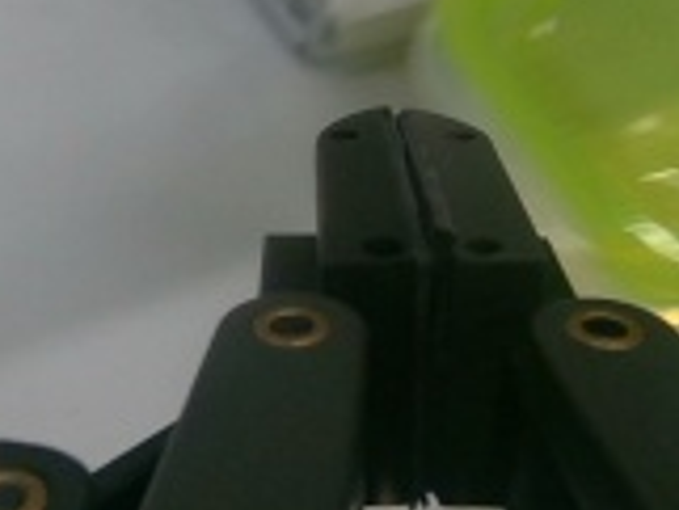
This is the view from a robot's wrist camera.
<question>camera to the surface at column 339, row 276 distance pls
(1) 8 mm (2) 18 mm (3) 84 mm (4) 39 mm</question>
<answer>(3) 84 mm</answer>
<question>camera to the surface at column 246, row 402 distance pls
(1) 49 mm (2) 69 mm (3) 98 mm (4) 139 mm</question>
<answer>(2) 69 mm</answer>
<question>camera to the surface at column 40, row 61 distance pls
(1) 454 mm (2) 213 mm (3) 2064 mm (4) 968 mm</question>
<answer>(2) 213 mm</answer>
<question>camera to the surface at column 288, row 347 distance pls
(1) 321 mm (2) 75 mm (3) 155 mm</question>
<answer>(2) 75 mm</answer>
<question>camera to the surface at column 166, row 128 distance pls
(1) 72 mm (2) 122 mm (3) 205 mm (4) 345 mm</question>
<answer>(3) 205 mm</answer>
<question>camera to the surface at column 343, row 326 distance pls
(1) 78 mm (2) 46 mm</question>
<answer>(1) 78 mm</answer>
